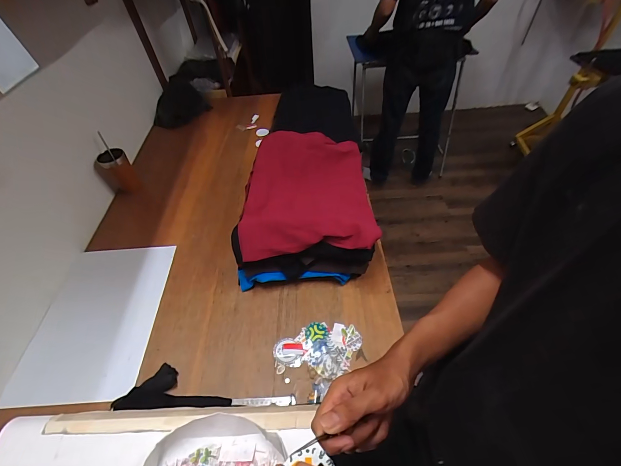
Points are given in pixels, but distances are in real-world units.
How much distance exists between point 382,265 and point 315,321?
243 millimetres

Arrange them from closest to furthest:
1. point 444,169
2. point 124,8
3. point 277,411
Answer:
point 277,411, point 124,8, point 444,169

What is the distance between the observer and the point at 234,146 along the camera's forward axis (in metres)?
1.198

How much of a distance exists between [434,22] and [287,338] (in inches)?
65.82

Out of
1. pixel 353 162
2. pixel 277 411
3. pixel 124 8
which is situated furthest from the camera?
pixel 124 8

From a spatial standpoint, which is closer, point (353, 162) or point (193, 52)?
point (353, 162)

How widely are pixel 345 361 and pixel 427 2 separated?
1.655 m

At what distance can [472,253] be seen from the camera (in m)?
1.794

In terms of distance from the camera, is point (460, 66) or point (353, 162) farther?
point (460, 66)

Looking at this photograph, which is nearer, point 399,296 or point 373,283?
point 373,283

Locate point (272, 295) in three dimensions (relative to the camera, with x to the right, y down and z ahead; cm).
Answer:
(-10.1, 16.5, 79.2)

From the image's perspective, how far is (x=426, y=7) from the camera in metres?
1.447

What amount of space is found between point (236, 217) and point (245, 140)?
431 millimetres

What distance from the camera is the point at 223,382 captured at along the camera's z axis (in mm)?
661

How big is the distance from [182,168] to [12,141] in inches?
17.45

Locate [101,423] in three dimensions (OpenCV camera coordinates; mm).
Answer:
(-328, 299, 473)

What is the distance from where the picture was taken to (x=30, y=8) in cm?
105.0

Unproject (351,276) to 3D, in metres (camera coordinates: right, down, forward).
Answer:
(0.108, 0.115, 0.794)

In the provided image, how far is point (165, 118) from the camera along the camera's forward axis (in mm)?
1312

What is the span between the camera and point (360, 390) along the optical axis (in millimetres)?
316

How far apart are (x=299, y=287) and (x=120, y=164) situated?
0.726 meters

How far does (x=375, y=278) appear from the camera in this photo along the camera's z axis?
0.808 metres

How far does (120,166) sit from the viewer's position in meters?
0.997
